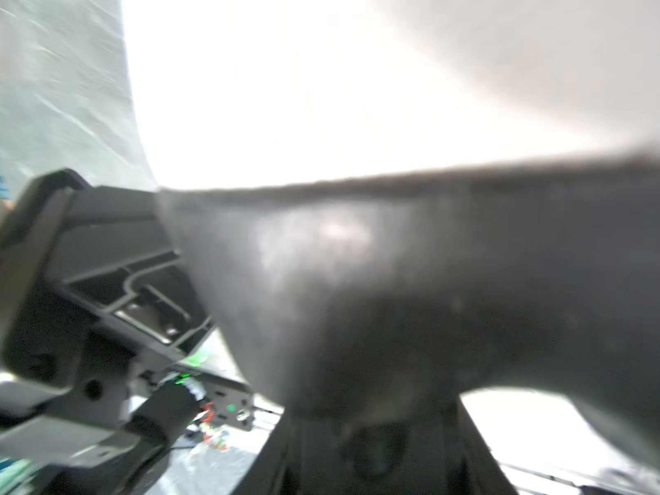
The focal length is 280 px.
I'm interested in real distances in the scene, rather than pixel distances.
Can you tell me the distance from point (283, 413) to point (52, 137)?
0.432 meters

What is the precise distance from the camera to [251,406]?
0.398m

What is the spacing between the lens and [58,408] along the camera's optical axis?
10.2 cm

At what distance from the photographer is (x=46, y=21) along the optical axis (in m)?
0.311

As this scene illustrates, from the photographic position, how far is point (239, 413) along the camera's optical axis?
0.406 meters

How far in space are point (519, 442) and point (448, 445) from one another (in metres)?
0.328

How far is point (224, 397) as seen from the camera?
40.4 centimetres

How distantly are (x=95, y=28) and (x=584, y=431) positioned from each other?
0.625 m

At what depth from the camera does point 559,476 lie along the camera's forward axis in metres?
0.292

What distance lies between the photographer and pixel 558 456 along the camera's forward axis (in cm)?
28.4

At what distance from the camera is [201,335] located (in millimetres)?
136

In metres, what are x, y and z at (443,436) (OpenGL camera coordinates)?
(0.032, -0.050, -0.076)

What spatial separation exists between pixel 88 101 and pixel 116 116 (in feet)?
0.110

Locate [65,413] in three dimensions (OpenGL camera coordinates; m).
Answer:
(-0.083, -0.049, -0.103)

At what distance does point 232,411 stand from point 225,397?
2.3 centimetres

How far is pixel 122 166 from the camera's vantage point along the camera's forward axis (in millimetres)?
343

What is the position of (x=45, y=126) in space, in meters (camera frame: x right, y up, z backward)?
(-0.314, 0.128, -0.358)
